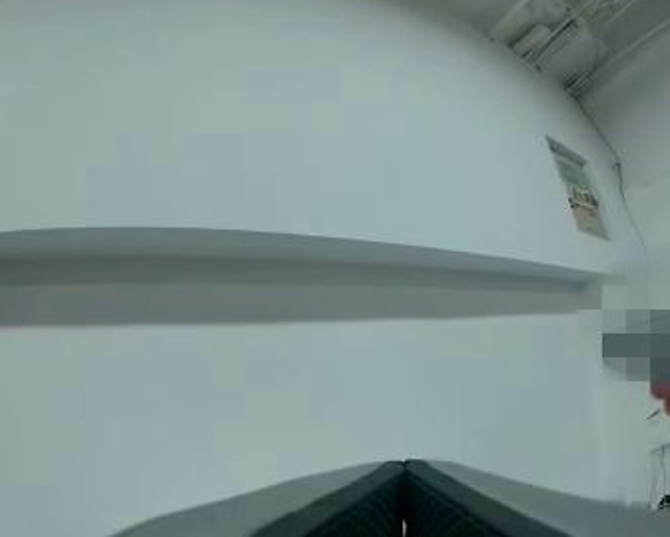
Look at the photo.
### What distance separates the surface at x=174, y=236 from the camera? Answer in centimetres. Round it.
Its depth is about 60 centimetres.

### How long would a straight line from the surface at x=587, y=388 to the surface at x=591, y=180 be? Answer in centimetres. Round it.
Looks like 124 centimetres.

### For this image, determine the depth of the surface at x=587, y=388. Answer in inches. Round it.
Estimated at 38 inches.

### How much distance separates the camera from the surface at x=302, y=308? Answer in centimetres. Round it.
The surface at x=302, y=308 sits about 73 centimetres away.

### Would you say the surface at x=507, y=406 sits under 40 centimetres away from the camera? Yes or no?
No

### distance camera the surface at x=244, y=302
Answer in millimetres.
It's about 699 millimetres away.

